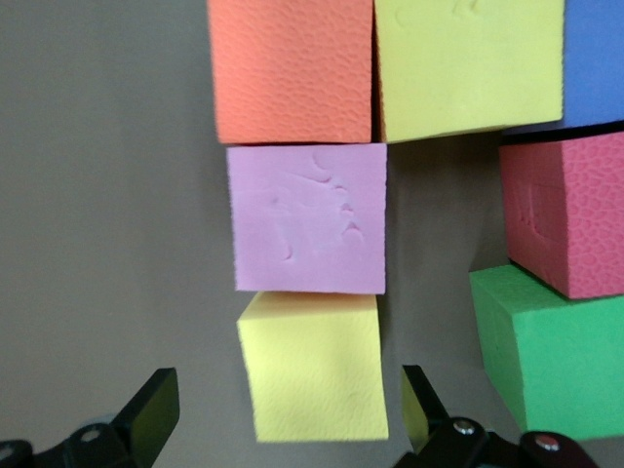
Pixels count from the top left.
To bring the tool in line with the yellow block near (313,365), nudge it right.
